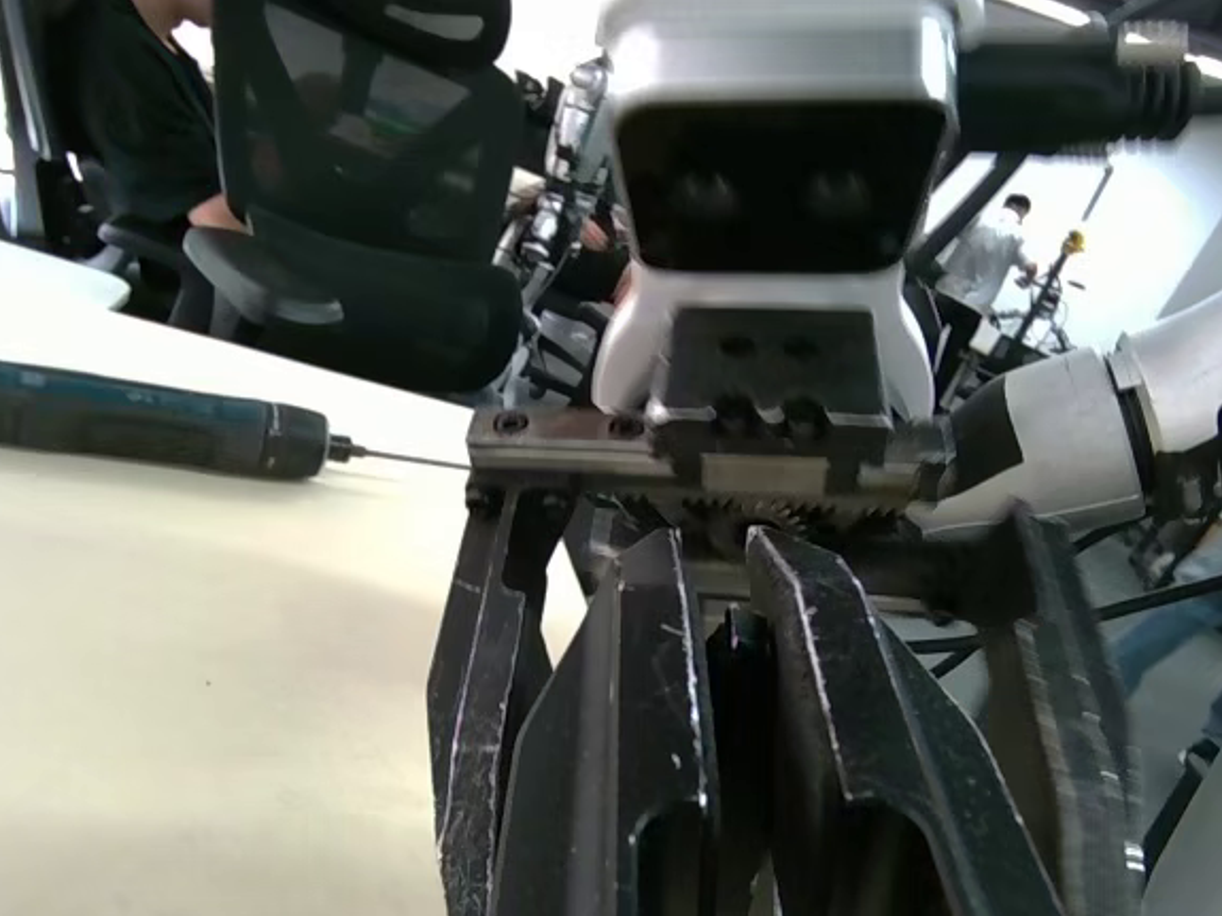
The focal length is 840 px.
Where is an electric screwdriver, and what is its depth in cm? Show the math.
Position in the image: (141, 413)
Opposite edges: (209, 471), (220, 395)
Size in the image = √((220 - 209)² + (471 - 395)²) = 77 px
Real size ≈ 4.0 cm
Distance from the camera = focal length · real size / size in the image = 840 · 4.0 / 77 = 43.6 cm
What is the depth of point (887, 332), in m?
0.133
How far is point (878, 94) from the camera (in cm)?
9.6
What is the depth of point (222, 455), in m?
0.429
